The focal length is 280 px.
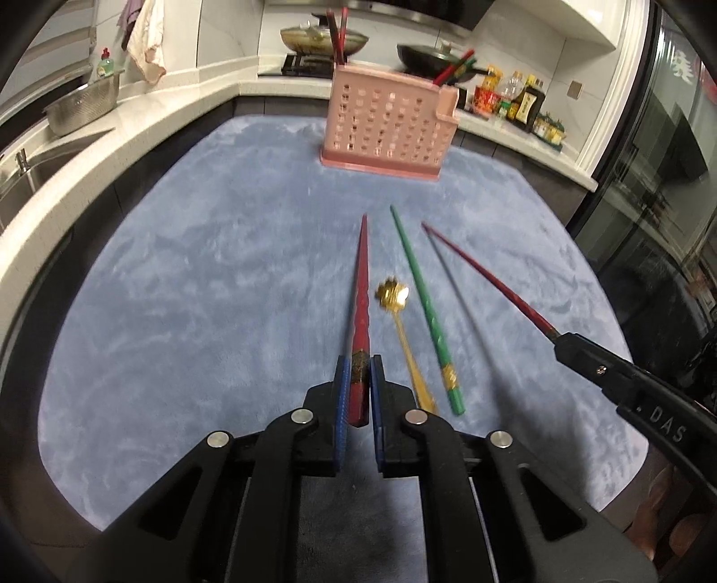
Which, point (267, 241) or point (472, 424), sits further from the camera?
point (267, 241)

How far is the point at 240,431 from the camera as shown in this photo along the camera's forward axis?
0.145 meters

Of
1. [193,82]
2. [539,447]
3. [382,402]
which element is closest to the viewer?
[382,402]

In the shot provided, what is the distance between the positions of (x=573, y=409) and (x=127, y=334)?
1.314 feet

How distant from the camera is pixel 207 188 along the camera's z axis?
0.945ft

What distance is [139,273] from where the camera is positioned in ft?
0.644

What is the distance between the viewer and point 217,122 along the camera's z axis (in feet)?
1.717

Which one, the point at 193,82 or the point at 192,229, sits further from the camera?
the point at 193,82

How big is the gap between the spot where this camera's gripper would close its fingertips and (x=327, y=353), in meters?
0.065

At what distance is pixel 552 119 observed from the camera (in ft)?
2.852

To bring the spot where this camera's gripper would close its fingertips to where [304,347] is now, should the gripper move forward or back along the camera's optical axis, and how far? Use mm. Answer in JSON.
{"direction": "forward", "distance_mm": 60}

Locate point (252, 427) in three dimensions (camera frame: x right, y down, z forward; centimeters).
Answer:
(-6.6, 8.5, 14.8)

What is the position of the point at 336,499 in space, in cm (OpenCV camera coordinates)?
(-1.4, 12.4, 13.0)

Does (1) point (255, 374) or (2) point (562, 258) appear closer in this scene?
(1) point (255, 374)

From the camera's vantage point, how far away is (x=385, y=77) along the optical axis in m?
0.259

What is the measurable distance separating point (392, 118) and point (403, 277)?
0.723 ft

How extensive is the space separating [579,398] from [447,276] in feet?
0.637

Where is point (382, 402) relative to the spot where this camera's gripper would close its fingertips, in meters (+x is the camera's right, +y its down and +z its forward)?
(0.008, 0.000, -0.049)

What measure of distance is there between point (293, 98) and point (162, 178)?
0.495m

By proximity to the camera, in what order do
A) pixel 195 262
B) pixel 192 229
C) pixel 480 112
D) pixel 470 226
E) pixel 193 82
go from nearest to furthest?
pixel 195 262, pixel 192 229, pixel 470 226, pixel 193 82, pixel 480 112

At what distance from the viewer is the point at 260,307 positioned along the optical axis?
203 mm

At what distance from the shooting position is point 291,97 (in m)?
0.605

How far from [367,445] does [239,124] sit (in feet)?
1.817

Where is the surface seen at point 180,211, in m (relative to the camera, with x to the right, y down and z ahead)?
(-0.202, -0.090, 0.254)

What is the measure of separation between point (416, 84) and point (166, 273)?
13.75 inches

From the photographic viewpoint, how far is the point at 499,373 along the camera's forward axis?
0.667ft

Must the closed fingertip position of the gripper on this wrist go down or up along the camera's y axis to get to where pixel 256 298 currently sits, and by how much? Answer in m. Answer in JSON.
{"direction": "up", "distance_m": 0.029}
